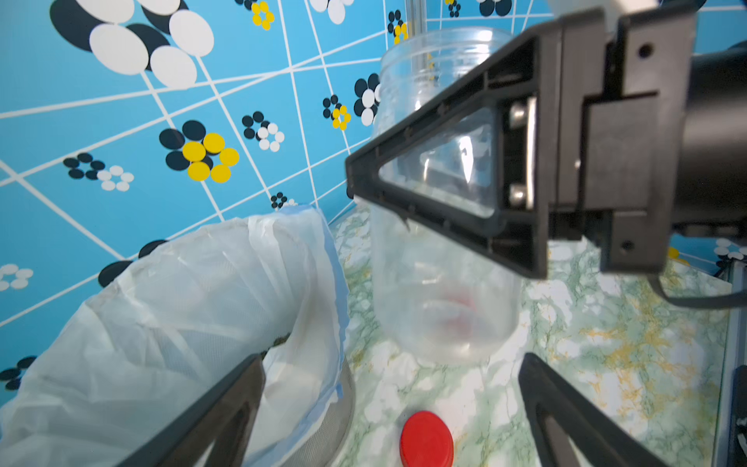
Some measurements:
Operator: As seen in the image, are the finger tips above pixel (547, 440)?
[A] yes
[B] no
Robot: [A]
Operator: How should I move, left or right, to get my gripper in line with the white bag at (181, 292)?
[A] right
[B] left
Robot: [B]
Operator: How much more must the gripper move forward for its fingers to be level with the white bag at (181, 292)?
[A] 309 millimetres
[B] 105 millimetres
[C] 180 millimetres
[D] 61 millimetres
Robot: [C]
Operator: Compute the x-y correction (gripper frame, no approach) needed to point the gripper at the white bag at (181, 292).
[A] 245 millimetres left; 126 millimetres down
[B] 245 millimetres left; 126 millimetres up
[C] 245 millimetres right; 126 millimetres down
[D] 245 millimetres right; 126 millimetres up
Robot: [A]
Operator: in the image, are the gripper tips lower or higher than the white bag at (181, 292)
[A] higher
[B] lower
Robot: [B]
